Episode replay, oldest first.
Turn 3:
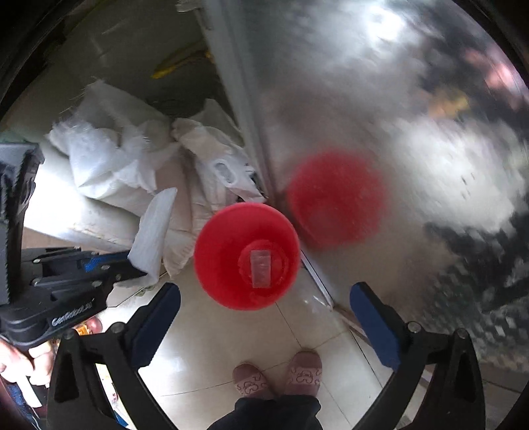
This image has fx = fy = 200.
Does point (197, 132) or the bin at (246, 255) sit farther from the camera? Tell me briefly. Looks like the bin at (246, 255).
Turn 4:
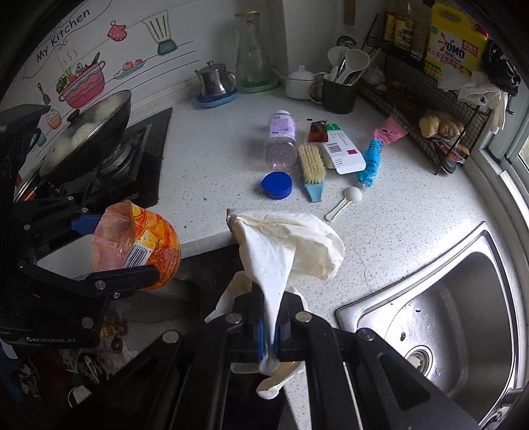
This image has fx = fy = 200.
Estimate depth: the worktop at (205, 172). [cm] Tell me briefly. Roughly 35.6 cm from the viewpoint.
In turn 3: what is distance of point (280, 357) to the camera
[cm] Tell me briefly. That's 54.2 cm.
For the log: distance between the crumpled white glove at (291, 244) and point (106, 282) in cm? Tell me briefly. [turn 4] ~11.5 cm
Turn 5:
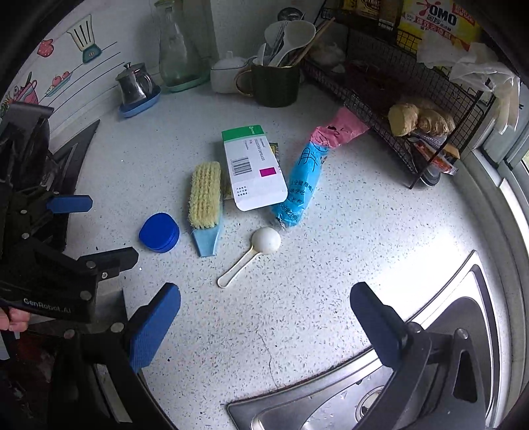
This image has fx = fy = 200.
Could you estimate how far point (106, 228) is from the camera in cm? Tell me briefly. Estimated at 22.5 cm.
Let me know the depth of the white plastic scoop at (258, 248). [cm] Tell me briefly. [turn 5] I'd say 20.6 cm.
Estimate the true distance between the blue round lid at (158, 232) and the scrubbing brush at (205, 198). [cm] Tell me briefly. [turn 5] It comes to 6.4 cm.
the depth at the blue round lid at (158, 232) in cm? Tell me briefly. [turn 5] Roughly 20.0 cm from the viewpoint.
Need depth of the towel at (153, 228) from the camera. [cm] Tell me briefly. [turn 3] Estimated at 16.4 cm.
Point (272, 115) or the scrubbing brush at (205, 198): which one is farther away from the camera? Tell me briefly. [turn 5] Point (272, 115), by depth.
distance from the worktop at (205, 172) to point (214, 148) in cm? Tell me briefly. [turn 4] They're about 6.9 cm apart.
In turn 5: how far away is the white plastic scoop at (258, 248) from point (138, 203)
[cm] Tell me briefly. Close to 18.3 cm.
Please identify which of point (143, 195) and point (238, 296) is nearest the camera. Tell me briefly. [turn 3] It's point (143, 195).
